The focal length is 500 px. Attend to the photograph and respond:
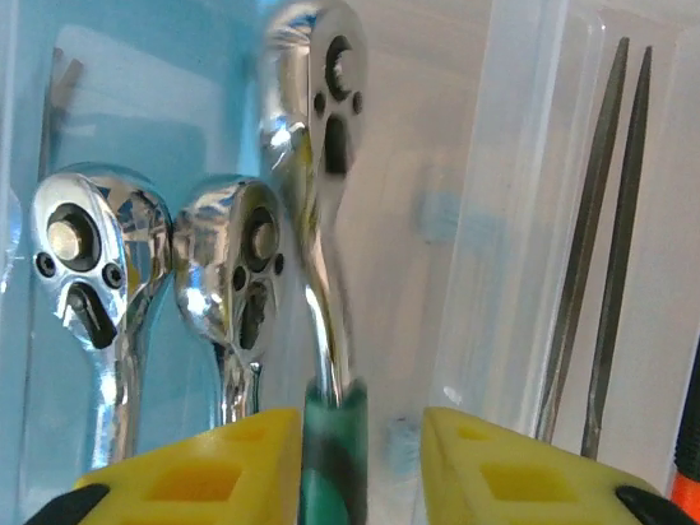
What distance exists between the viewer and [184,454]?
0.073 m

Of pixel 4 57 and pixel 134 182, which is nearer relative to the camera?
pixel 134 182

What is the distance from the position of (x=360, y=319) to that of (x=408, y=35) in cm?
12.4

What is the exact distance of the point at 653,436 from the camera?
13.6cm

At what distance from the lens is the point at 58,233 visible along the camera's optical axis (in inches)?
3.65

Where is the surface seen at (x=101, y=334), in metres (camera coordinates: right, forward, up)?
(-0.049, 0.099, -0.014)

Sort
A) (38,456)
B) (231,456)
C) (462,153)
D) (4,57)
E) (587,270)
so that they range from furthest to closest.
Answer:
(462,153) > (38,456) > (4,57) > (587,270) > (231,456)

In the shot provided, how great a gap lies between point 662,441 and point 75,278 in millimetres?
153

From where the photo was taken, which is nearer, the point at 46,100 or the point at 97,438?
the point at 97,438

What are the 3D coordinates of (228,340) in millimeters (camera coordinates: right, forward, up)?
(-26, 107, -17)

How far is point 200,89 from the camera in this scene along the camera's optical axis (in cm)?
17.9

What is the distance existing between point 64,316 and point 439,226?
166 millimetres

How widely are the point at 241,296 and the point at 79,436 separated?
12.3cm

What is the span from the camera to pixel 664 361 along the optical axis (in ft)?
0.433

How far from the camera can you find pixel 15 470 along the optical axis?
6.96 inches

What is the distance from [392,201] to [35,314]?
0.142m

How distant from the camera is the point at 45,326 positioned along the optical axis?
17.3cm

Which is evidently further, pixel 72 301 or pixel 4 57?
pixel 4 57

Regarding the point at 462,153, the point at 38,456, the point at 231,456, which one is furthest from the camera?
the point at 462,153

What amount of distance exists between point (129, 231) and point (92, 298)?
0.60 inches

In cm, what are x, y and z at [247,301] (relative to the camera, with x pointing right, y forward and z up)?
(-2.2, 10.7, -0.8)

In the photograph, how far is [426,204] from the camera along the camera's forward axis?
226 mm

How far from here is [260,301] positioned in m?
0.109
